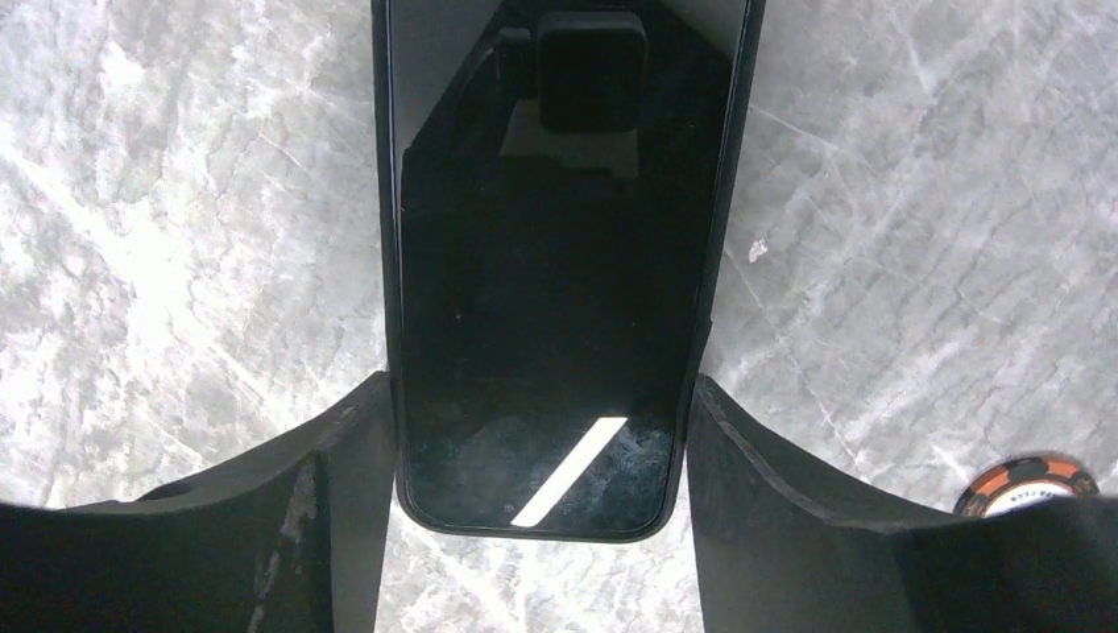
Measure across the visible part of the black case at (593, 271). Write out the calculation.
True size ≈ 7.4 cm
Endpoints: (384, 271), (717, 271)
Size in pixels = 717 - 384 = 333 px
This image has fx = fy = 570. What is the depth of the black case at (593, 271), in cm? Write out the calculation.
Distance from the camera = focal length × true size / size in pixels = 570 × 7.4 / 333 = 12.7 cm
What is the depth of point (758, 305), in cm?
14.4
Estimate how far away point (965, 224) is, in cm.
13.6
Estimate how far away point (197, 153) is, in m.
0.131
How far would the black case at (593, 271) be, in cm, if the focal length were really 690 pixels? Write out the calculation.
Distance from the camera = focal length × true size / size in pixels = 690 × 7.4 / 333 = 15.3 cm
